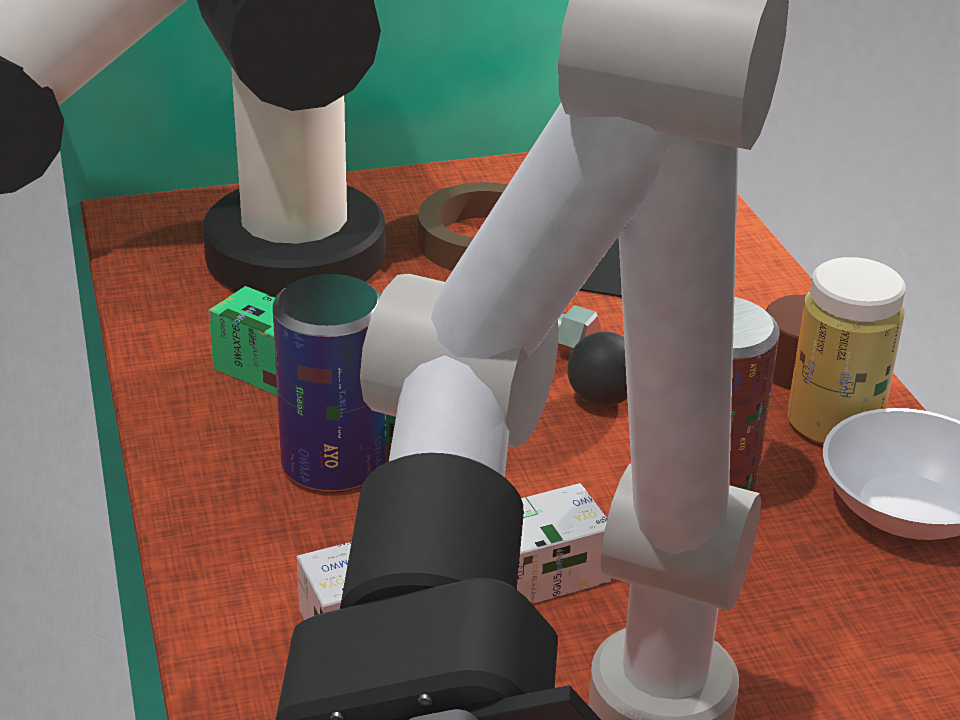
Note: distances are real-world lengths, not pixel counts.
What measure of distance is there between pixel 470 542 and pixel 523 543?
34.5 centimetres

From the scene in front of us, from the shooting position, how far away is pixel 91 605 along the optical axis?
6.776 ft

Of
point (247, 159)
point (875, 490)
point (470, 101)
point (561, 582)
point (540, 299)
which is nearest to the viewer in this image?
point (540, 299)

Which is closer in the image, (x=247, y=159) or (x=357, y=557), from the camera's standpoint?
(x=357, y=557)

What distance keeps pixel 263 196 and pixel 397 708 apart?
2.270ft

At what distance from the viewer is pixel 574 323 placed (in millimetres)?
1122

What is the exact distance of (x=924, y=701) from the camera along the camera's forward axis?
87.3cm

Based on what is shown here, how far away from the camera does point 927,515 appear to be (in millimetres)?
998

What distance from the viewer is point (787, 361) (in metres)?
1.102

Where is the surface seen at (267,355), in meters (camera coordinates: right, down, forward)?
(-0.140, -0.003, 1.079)

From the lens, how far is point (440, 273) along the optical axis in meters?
1.231

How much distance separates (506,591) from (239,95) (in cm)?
68.1

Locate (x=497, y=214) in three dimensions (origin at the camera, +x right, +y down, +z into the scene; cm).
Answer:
(0.6, -5.3, 60.1)

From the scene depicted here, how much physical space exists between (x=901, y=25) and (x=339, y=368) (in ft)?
10.007

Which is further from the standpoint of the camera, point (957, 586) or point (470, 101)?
point (470, 101)

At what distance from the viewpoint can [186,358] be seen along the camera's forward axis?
44.41 inches

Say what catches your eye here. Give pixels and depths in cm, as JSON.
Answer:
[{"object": "can", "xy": [325, 383], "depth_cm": 95.9}, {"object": "bowl", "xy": [899, 470], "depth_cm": 103.3}]

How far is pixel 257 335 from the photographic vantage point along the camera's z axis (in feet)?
3.527
